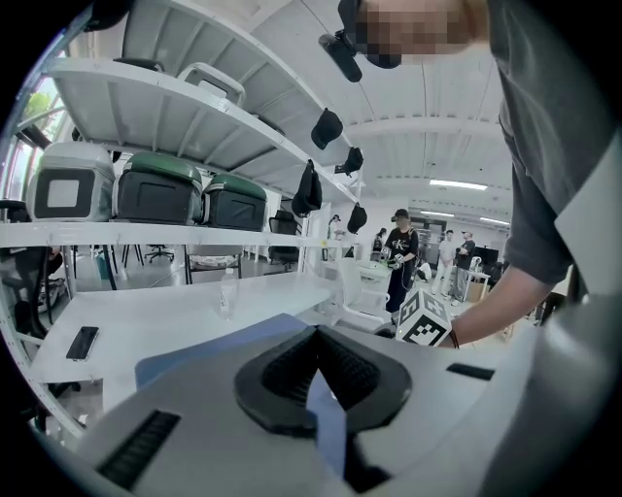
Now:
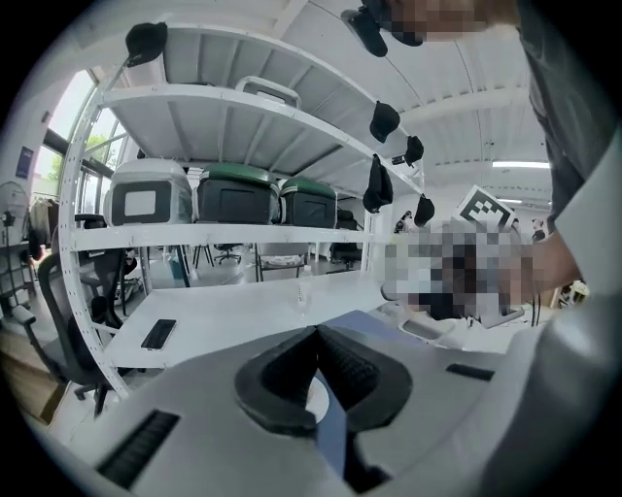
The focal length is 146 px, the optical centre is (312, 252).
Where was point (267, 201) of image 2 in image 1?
[187, 198]
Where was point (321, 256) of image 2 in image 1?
[261, 257]
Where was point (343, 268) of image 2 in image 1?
[281, 269]
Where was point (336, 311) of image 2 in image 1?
[263, 314]
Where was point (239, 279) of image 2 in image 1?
[169, 280]
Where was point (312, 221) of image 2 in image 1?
[238, 222]
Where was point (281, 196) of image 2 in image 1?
[206, 193]
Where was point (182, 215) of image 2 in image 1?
[103, 210]
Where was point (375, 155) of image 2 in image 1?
[310, 161]
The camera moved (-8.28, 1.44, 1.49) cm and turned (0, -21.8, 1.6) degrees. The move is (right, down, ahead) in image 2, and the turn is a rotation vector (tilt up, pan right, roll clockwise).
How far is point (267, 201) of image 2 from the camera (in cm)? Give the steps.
In image 1: (187, 198)
Lens distortion: too large to triangulate
Depth ≈ 51.2 cm
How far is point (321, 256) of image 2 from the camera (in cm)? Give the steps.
In image 1: (261, 257)
Lens distortion: small
Corrected for the turn = (261, 257) rotated by (0, 21.8, -1.6) degrees = (319, 257)
Parallax in x = 319 − 321 = -2 px, too small to triangulate
Depth ≈ 386.5 cm
